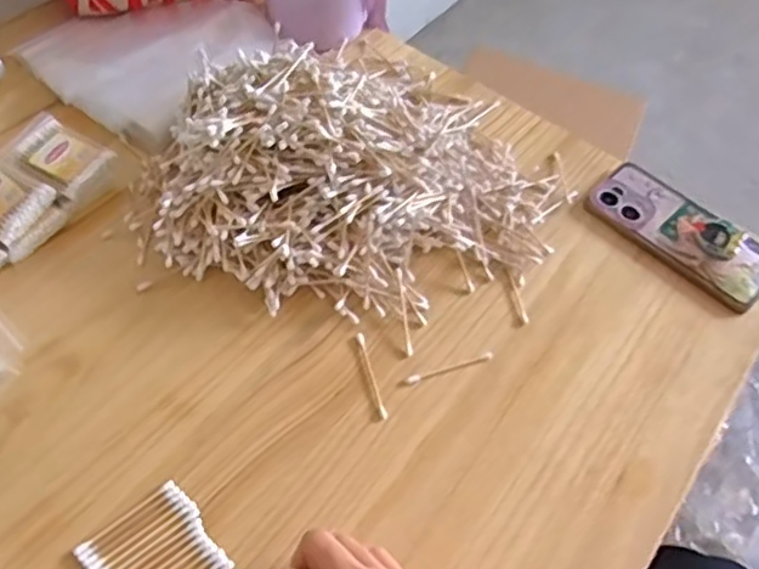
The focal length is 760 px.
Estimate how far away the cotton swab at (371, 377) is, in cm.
56.9
